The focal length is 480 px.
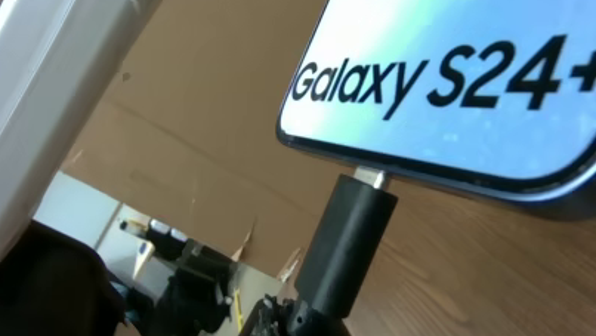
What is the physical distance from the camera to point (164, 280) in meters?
3.660

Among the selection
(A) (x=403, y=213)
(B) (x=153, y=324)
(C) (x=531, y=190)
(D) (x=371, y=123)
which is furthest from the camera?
(B) (x=153, y=324)

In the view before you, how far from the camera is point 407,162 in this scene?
0.216ft

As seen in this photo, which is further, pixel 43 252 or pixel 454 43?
pixel 43 252

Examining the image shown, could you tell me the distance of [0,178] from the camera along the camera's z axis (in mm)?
231

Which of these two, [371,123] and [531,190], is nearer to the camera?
[531,190]

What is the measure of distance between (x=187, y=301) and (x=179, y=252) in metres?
0.365

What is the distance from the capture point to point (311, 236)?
93.5 centimetres

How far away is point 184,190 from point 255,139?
0.511ft

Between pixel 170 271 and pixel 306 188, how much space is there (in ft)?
9.690

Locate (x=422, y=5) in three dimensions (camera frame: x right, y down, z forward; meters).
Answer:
(0.020, -0.026, 0.076)

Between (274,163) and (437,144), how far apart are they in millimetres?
834

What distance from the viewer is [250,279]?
11.299ft

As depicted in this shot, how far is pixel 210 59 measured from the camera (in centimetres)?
83.5

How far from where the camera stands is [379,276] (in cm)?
67.8

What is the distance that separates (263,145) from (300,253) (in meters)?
0.224

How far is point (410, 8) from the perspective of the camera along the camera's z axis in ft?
0.258

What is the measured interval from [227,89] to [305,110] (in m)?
0.774

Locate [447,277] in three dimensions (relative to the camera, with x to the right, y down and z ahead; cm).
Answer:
(17.2, 12.6, 55.5)

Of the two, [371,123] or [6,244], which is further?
[6,244]

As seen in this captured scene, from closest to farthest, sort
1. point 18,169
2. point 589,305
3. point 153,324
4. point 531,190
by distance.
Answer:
point 531,190 < point 18,169 < point 589,305 < point 153,324

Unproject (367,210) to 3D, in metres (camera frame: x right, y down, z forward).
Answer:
(0.012, 0.007, 0.082)

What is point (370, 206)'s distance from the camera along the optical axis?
82mm
